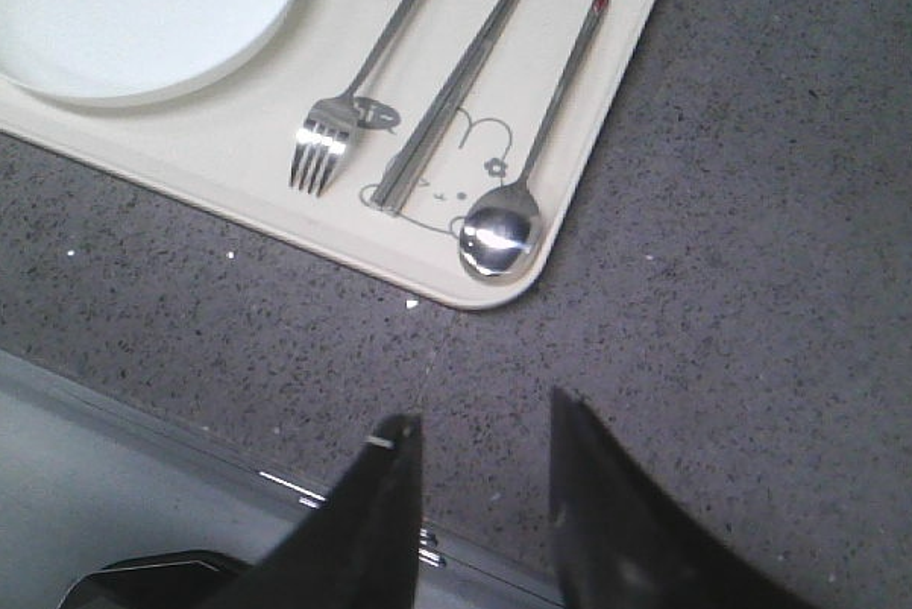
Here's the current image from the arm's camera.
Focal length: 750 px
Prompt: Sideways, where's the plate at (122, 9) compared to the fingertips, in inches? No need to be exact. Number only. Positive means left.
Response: 8

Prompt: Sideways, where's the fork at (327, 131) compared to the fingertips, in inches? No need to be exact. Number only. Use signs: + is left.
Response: 3

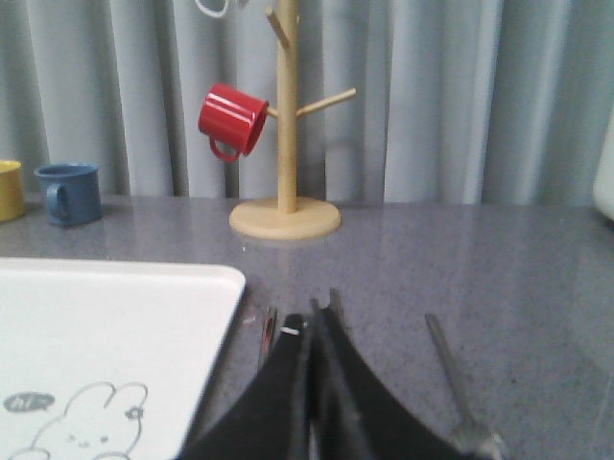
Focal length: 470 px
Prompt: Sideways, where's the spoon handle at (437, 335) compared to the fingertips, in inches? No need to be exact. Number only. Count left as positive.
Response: -4

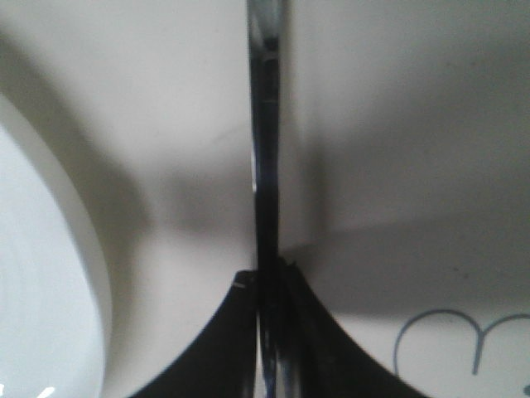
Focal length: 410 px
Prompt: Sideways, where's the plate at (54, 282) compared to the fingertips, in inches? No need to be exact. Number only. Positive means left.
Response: 3

